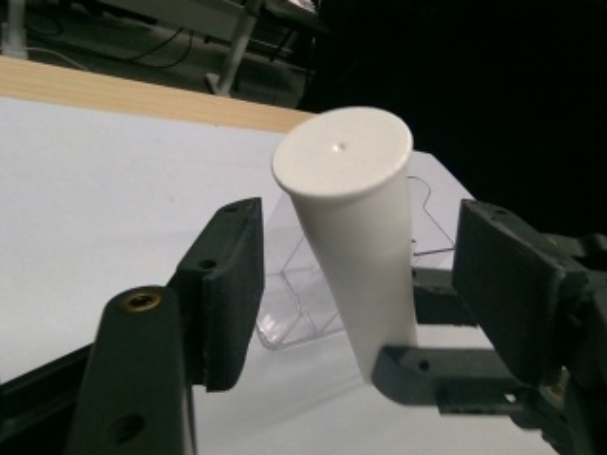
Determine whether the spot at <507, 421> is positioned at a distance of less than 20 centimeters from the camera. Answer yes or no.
No
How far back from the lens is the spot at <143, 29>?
About 197.9 centimeters
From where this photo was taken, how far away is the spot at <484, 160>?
About 105.4 centimeters
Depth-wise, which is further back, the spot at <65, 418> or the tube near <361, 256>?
The tube near <361, 256>
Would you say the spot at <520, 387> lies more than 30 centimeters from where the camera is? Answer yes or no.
No
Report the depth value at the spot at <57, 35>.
About 162.0 centimeters
